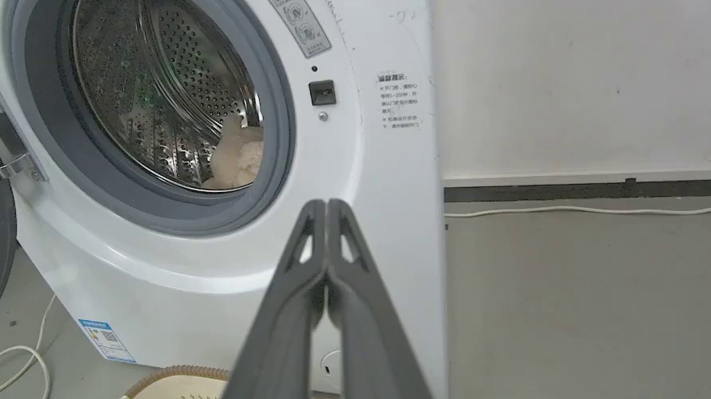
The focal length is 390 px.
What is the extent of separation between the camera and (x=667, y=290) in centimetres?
69.9

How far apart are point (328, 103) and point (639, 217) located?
2.604ft

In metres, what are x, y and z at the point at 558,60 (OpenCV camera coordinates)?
(0.389, -0.270, 0.780)

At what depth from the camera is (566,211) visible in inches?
35.55

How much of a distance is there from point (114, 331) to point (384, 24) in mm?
645

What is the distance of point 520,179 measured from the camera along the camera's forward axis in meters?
0.925

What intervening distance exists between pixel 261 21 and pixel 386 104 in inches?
4.99

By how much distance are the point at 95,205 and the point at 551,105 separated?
84.3 cm

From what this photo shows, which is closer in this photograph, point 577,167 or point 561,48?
point 561,48

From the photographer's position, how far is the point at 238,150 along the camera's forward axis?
0.591 metres

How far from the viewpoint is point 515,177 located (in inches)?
36.60

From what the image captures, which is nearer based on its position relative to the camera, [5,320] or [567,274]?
[567,274]

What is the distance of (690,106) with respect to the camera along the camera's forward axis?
2.564 ft

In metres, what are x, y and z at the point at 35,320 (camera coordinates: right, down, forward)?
(-0.746, 0.285, 0.833)

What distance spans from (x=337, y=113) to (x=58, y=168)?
38.3 cm

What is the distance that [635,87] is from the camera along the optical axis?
781 mm

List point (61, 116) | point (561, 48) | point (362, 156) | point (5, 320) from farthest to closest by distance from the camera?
point (5, 320) → point (561, 48) → point (61, 116) → point (362, 156)

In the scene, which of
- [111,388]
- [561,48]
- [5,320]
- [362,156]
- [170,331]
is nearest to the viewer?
[362,156]

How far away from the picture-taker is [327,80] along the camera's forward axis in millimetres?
338

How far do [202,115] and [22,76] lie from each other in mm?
268

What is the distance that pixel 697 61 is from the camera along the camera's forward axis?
73.9 centimetres

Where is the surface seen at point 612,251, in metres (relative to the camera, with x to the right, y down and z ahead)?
(0.488, 0.098, 0.788)

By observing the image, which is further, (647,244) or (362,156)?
(647,244)
